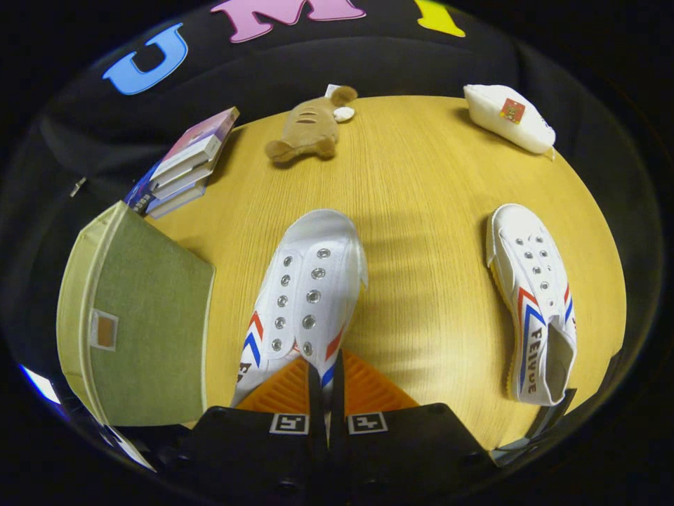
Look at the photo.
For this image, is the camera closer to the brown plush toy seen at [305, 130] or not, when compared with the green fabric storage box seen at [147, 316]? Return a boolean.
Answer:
false
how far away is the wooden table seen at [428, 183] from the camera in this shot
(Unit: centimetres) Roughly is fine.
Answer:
29 centimetres
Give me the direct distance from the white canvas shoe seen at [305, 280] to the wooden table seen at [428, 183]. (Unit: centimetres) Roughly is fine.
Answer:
25 centimetres
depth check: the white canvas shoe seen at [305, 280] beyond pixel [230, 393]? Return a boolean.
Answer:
false
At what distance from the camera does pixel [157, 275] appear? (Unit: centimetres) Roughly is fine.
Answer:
20 centimetres
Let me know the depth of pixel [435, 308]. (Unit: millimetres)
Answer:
213 millimetres
